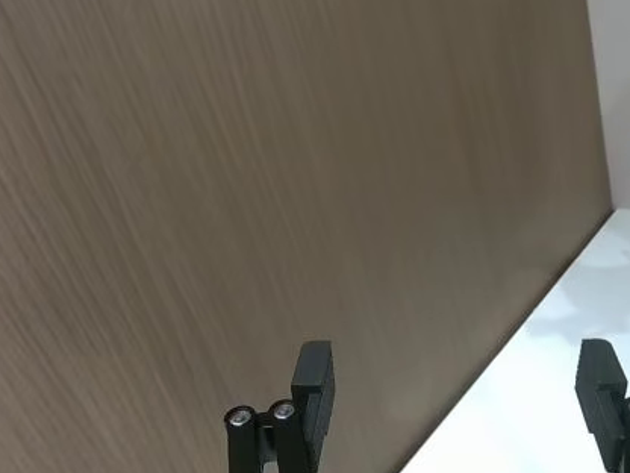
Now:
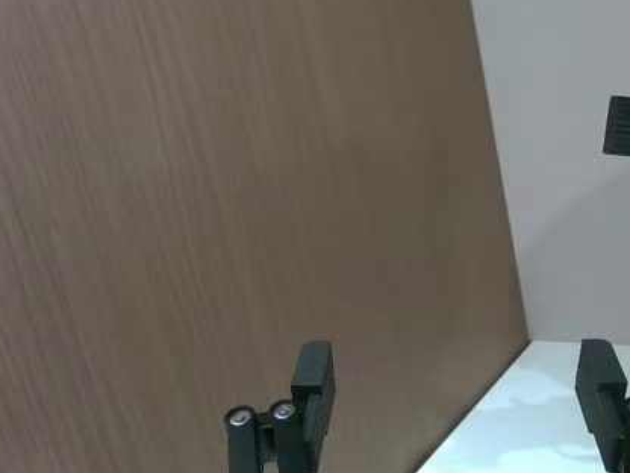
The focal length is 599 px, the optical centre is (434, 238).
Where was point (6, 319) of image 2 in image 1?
[35, 199]
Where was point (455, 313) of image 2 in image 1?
[538, 178]
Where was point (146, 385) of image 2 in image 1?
[209, 271]
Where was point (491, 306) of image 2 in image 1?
[575, 170]
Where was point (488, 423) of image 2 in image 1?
[573, 298]
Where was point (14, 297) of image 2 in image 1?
[40, 173]
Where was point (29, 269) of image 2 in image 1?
[53, 136]
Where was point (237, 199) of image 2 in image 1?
[295, 44]
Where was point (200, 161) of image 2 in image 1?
out of view
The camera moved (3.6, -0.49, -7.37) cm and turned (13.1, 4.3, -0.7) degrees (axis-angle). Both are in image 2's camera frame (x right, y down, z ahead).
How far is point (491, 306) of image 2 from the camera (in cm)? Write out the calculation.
In image 1: (575, 170)
Lens distortion: small
Corrected for the turn = (575, 170) rotated by (-13.1, -4.3, 0.7) degrees = (528, 309)
Shift in x = 528 - 491 = 37 px
Pixels from centre = 528 - 434 = 94 px
Depth = (focal length × move right - pixels from centre × move ahead) / shift = (599 × 3.6 - 94 × (-7.37)) / 37 = (2156.4 - (-692.78)) / 37 = 2849.18 / 37 = 77.0 cm
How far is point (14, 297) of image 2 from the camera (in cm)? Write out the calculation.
In image 1: (40, 173)
Lens distortion: too large to triangulate
Depth by eye ≈ 30.9 cm
